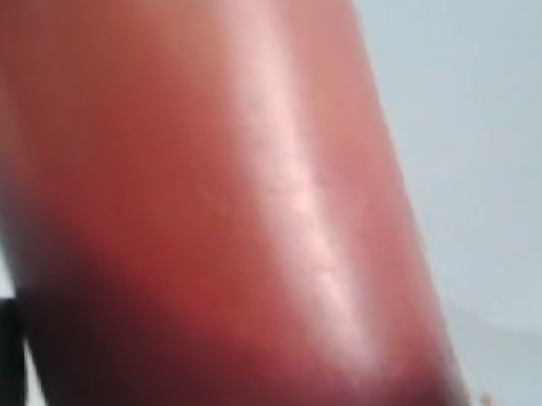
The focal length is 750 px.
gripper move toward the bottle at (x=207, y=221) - left by 10 mm, up by 40 mm and back by 26 mm
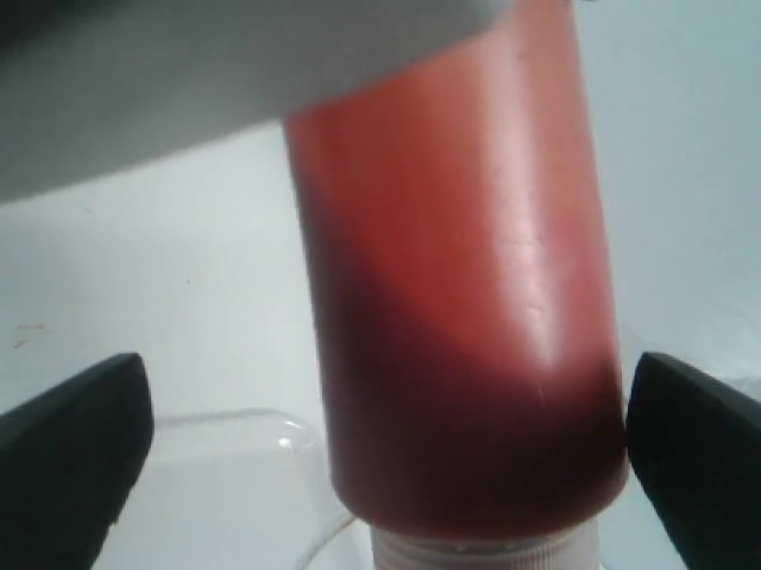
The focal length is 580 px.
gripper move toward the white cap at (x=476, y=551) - right by 14 mm, down by 5 mm and back by 27 mm
